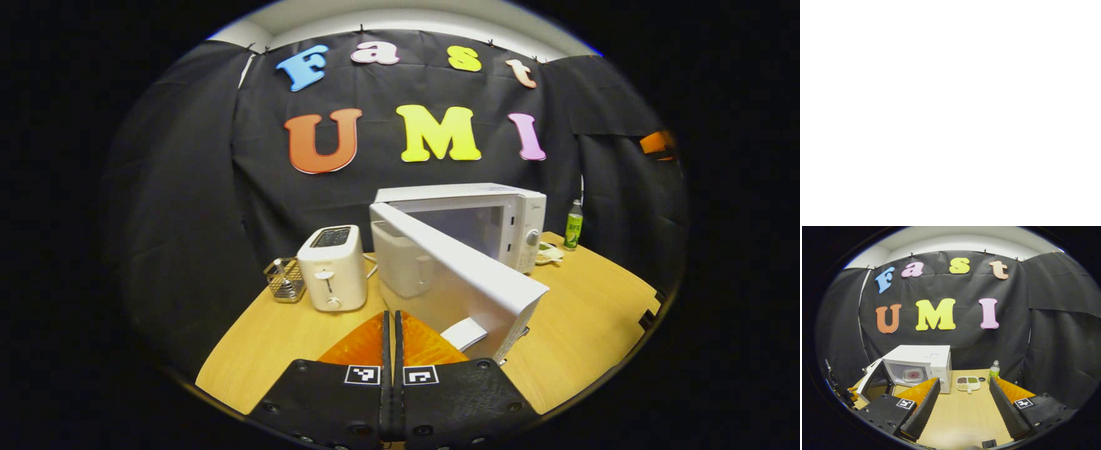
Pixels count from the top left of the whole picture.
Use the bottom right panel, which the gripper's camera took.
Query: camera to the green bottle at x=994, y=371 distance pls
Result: 528 millimetres
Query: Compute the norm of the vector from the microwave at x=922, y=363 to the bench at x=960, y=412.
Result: 357 millimetres
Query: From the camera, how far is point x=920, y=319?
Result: 838 millimetres
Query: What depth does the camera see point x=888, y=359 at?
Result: 506 millimetres
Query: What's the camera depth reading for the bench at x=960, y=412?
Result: 369 millimetres
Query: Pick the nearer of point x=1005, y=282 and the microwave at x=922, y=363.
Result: the microwave at x=922, y=363
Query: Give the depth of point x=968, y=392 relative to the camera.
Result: 518 millimetres
